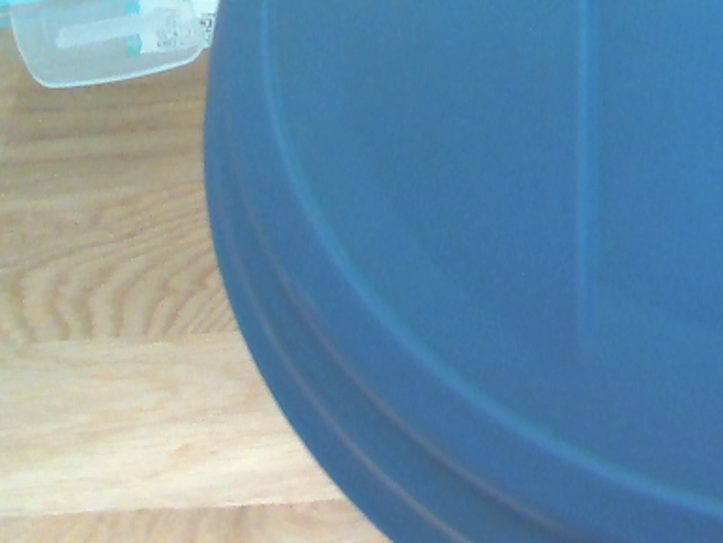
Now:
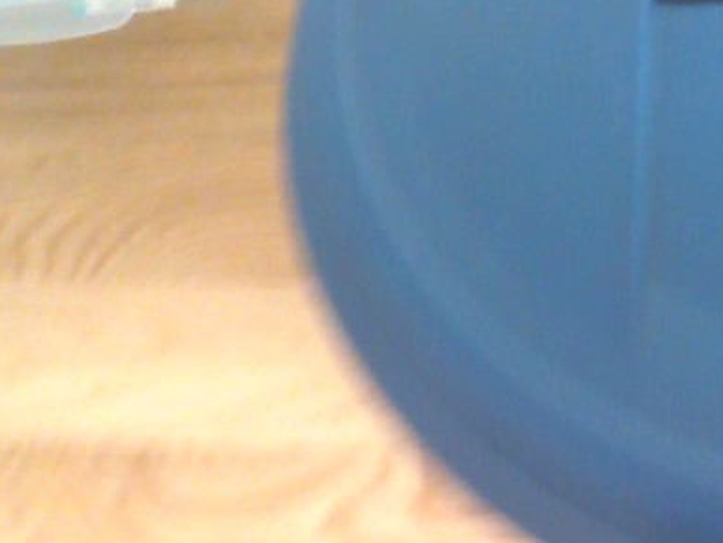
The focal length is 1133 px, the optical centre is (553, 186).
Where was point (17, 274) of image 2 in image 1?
[87, 328]
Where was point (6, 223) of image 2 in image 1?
[69, 277]
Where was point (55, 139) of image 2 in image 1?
[114, 186]
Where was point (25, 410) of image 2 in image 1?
[107, 474]
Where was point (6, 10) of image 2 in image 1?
[69, 51]
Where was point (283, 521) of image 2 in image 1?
out of view
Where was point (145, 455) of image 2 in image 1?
[242, 513]
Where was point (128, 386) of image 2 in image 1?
[217, 441]
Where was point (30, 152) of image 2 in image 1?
[89, 201]
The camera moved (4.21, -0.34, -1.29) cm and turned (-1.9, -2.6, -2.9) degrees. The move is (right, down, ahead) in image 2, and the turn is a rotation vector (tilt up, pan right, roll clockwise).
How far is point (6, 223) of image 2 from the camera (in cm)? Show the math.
In image 1: (69, 277)
Lens distortion: small
Corrected for the turn = (69, 277) rotated by (1.9, 2.6, 2.9) degrees = (127, 215)
Parallax in x = 127 - 6 = 121 px
Pixels from centre = 127 - 553 = -426 px
Depth = (focal length * move right - pixels from centre * move ahead) / parallax = (1133 * 4.21 - (-426) * (-1.29)) / 121 = (4769.93 - 549.54) / 121 = 4220.39 / 121 = 34.9 cm
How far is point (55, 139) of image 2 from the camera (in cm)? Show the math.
In image 1: (114, 186)
Lens distortion: small
Corrected for the turn = (114, 186) rotated by (1.9, 2.6, 2.9) degrees = (173, 128)
Parallax in x = 173 - 55 = 118 px
Pixels from centre = 173 - 553 = -380 px
Depth = (focal length * move right - pixels from centre * move ahead) / parallax = (1133 * 4.21 - (-380) * (-1.29)) / 118 = (4769.93 - 490.2) / 118 = 4279.73 / 118 = 36.3 cm
